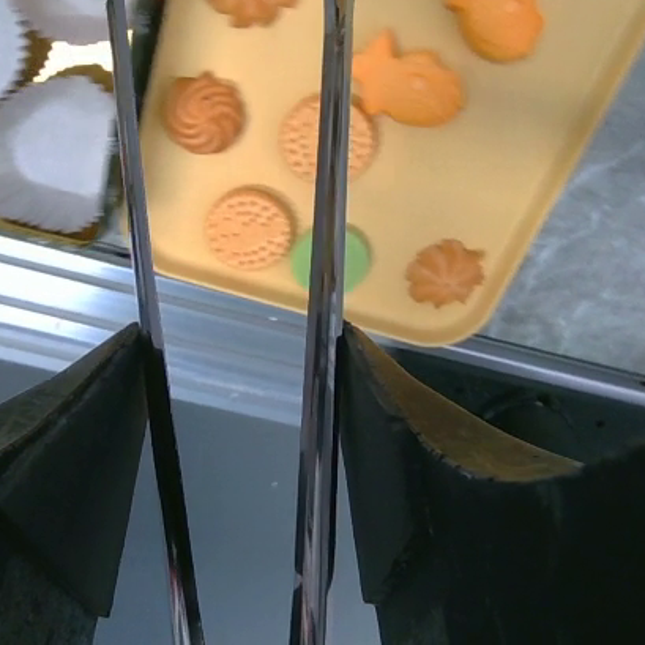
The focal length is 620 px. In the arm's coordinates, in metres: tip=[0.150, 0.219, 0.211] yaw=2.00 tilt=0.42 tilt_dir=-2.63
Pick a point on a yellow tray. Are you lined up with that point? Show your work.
Yellow tray: pixel (481, 178)
Where the gripper would land: (271, 131)
Offset right in the picture ≈ 0.115 m
Offset up in the picture ≈ -0.025 m
Picture right, in the arm's axes = (cos(yaw), sin(yaw)) = (cos(2.00), sin(2.00)) = (-0.416, 0.909)
Picture up, in the arm's axes = (-sin(yaw), cos(yaw)) = (-0.909, -0.416)
Move = offset right × picture right + offset up × picture up = 0.115 × (-0.416, 0.909) + (-0.025) × (-0.909, -0.416) = (-0.025, 0.115) m
Goal = tip + move = (0.150, 0.219) + (-0.025, 0.115) = (0.125, 0.334) m
Length of the move = √((-0.025)² + 0.115²) = 0.118 m
Lined up (within 0.02 m)? 0.118 ≥ 0.02, so no
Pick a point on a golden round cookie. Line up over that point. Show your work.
Golden round cookie: pixel (249, 226)
Where the gripper would land: (271, 131)
Offset right in the picture ≈ -0.011 m
Offset up in the picture ≈ -0.050 m
Picture right, in the arm's axes = (cos(yaw), sin(yaw)) = (cos(2.00), sin(2.00)) = (-0.416, 0.909)
Picture up, in the arm's axes = (-sin(yaw), cos(yaw)) = (-0.909, -0.416)
Move = offset right × picture right + offset up × picture up = -0.011 × (-0.416, 0.909) + (-0.050) × (-0.909, -0.416) = (0.050, 0.011) m
Goal = tip + move = (0.150, 0.219) + (0.050, 0.011) = (0.200, 0.230) m
Length of the move = √(0.050² + 0.011²) = 0.051 m
Lined up before the move (within 0.02 m)? 0.051 ≥ 0.02, so no
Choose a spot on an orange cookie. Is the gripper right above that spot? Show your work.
Orange cookie: pixel (447, 270)
Where the gripper would land: (271, 131)
Offset right in the picture ≈ 0.101 m
Offset up in the picture ≈ -0.078 m
Picture right, in the arm's axes = (cos(yaw), sin(yaw)) = (cos(2.00), sin(2.00)) = (-0.416, 0.909)
Picture up, in the arm's axes = (-sin(yaw), cos(yaw)) = (-0.909, -0.416)
Move = offset right × picture right + offset up × picture up = 0.101 × (-0.416, 0.909) + (-0.078) × (-0.909, -0.416) = (0.029, 0.124) m
Goal = tip + move = (0.150, 0.219) + (0.029, 0.124) = (0.179, 0.343) m
Length of the move = √(0.029² + 0.124²) = 0.127 m
Lined up (within 0.02 m)? 0.127 ≥ 0.02, so no
